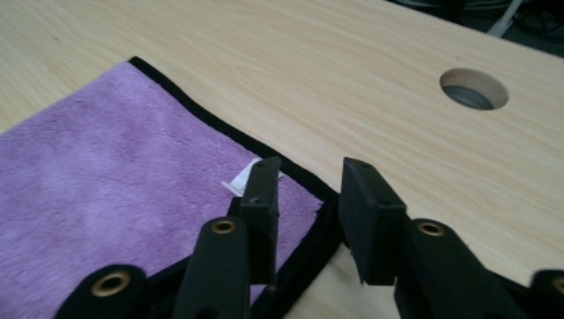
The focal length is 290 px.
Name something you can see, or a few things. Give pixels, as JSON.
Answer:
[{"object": "small white label", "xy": [241, 178]}]

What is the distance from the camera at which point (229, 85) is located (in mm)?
228

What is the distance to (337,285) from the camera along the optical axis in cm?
14.1

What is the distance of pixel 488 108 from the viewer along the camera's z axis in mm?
229

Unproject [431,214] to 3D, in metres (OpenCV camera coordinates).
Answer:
(0.084, 0.031, 0.162)

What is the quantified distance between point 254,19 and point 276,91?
0.11m

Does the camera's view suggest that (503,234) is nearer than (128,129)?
Yes

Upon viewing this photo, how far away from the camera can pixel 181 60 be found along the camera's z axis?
0.25 m

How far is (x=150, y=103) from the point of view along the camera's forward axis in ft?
0.64

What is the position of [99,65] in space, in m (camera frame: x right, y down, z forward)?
(-0.156, -0.080, 0.245)

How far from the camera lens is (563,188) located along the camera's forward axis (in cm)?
17.1

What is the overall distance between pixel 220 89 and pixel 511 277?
0.21m

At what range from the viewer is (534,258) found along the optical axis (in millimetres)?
147

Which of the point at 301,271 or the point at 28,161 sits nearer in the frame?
the point at 301,271

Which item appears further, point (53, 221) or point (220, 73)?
point (220, 73)

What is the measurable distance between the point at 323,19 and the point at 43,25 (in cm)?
27.4

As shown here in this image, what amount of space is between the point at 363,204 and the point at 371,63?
196mm

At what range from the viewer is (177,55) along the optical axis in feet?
0.83
